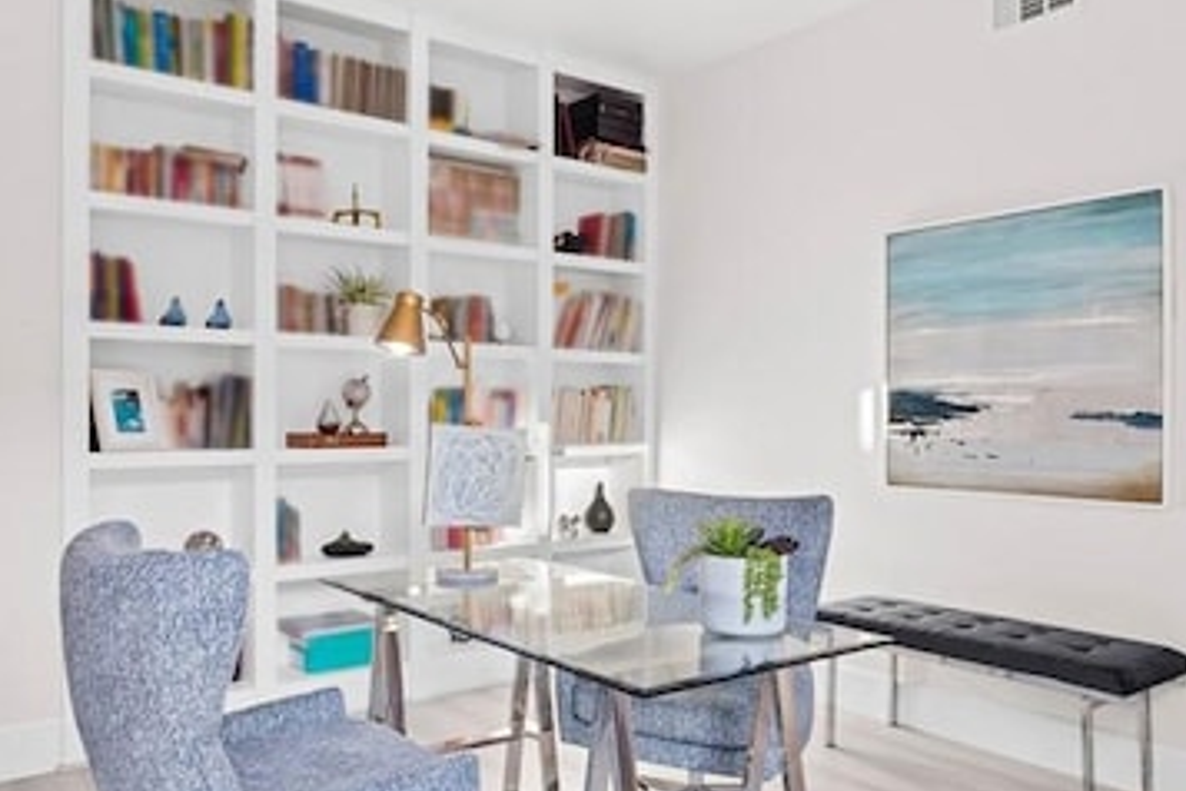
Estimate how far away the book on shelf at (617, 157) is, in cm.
498.8
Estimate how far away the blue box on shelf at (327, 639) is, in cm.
412.7
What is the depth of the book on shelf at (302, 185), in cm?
421.9
